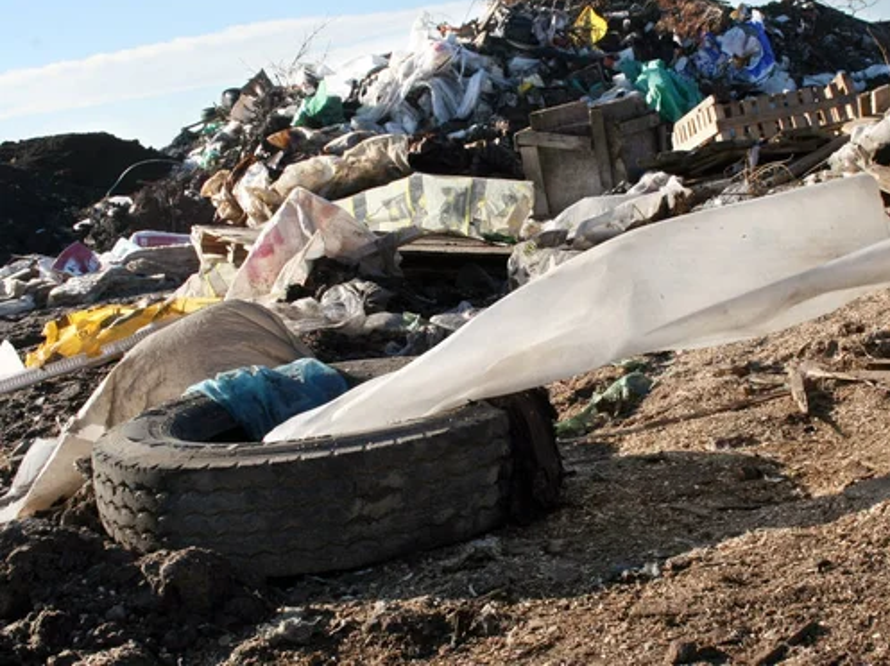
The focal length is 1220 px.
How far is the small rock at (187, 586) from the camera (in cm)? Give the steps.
Endpoints: (144, 579), (236, 579)
True size: about 21.3 cm
Size in the image = 236 - 144 = 92 px
Depth = focal length * true size / size in the image = 1220 * 21.3 / 92 = 282.5 cm
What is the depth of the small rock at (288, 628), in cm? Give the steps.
Endpoints: (264, 628), (318, 627)
True size: about 11.8 cm
Size in the image = sqrt((318 - 264)^2 + (628 - 627)^2) = 54 px
Depth = focal length * true size / size in the image = 1220 * 11.8 / 54 = 266.6 cm
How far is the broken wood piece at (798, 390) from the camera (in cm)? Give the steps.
Endpoints: (796, 365), (799, 411)
True size: about 15.8 cm
Size in the image = sqrt((799 - 796)^2 + (411 - 365)^2) = 46 px
Depth = focal length * true size / size in the image = 1220 * 15.8 / 46 = 419.0 cm
